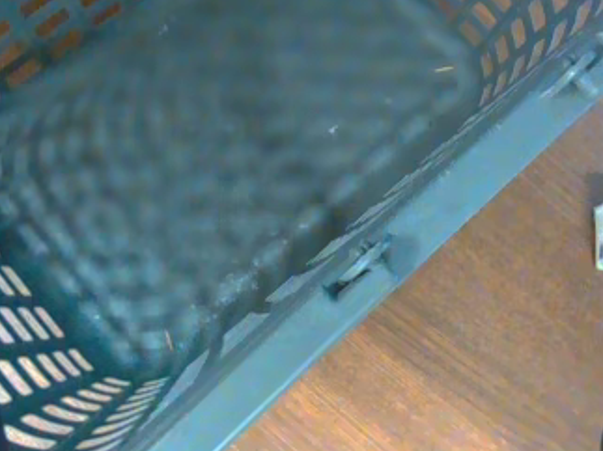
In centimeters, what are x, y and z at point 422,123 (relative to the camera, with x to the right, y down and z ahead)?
(9.2, -7.7, 45.8)

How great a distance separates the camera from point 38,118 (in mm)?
438

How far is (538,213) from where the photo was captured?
48.4cm

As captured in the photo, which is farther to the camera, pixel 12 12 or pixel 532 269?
pixel 532 269

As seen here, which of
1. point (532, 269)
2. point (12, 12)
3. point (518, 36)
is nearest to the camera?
point (12, 12)

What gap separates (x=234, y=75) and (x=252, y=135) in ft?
0.164

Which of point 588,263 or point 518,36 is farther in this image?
point 588,263

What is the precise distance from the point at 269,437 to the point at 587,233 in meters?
0.294

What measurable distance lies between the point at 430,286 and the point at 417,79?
0.160 meters

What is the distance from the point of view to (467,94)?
465 mm

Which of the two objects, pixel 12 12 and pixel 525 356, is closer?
pixel 12 12

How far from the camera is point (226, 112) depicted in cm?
45.2

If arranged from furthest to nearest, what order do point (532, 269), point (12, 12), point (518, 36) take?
1. point (532, 269)
2. point (518, 36)
3. point (12, 12)

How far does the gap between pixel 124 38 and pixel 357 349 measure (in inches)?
11.48

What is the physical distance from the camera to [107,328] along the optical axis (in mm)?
416

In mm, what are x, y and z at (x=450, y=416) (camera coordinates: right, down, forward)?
(110, 140, 446)

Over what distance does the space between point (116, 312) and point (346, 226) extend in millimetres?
171

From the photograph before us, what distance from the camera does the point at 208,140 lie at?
1.467 ft

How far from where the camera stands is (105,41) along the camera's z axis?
451 mm

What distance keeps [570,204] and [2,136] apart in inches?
17.21

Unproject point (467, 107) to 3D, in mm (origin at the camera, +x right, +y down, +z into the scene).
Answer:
(128, -91, 463)

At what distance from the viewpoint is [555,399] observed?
453mm

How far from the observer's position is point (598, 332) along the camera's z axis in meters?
0.466
